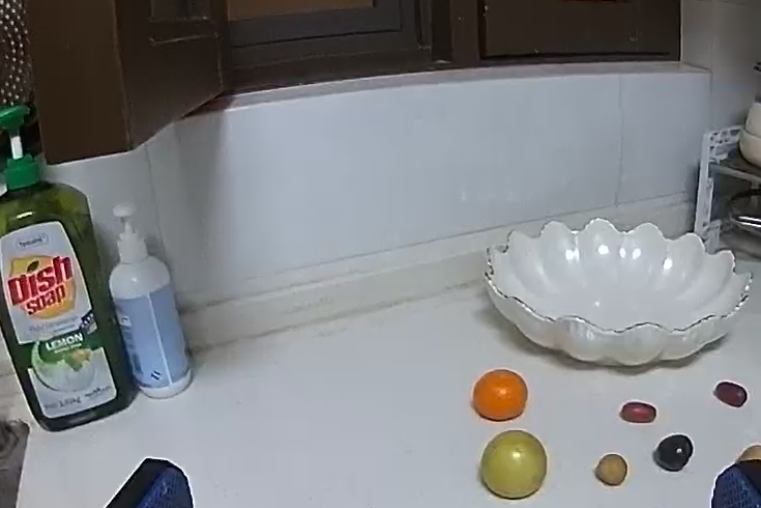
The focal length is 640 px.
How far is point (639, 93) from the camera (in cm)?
82.4
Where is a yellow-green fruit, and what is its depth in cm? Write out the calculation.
Position in the image: (513, 459)
Endpoints: (502, 497), (524, 431)
Size in the image = sqrt((524 - 502)**2 + (497 - 431)**2) = 70 px
Physical size ~ 5.0 cm
Distance from the camera = focal length * physical size / size in the image = 640 * 5.0 / 70 = 45.7 cm
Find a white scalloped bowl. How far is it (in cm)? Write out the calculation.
Position in the image: (599, 295)
Endpoints: (486, 280), (742, 304)
Size in the image = sqrt((742 - 486)**2 + (304 - 280)**2) = 257 px
Physical size ~ 27.4 cm
Distance from the camera = focal length * physical size / size in the image = 640 * 27.4 / 257 = 68.2 cm
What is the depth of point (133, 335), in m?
0.54
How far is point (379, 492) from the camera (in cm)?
45.2
